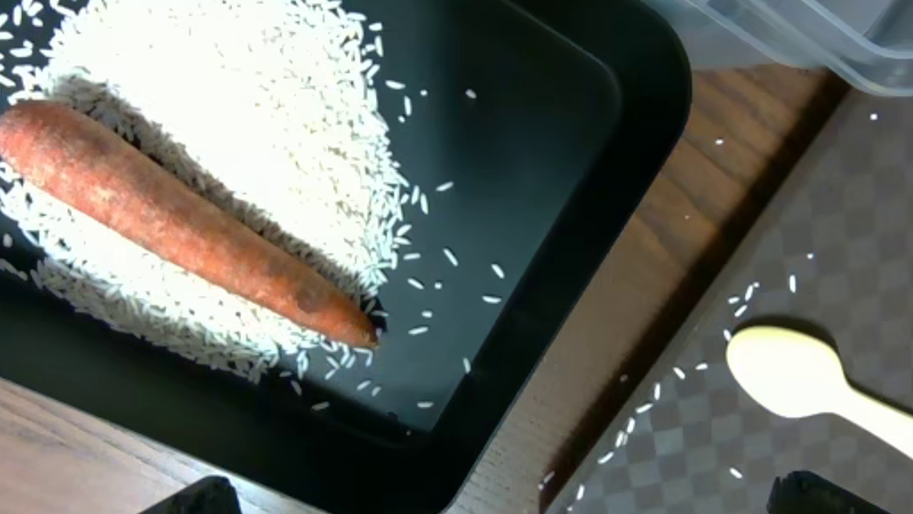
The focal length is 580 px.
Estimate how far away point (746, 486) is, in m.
0.253
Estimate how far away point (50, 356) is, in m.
0.190
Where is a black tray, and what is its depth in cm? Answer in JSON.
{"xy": [551, 149], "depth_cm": 20.5}
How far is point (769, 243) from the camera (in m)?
0.221
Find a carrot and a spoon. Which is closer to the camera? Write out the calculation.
Carrot: pixel (72, 157), depth ≈ 16.8 cm
Spoon: pixel (785, 364), depth ≈ 23.6 cm
Depths: 16.8 < 23.6
Closer: carrot
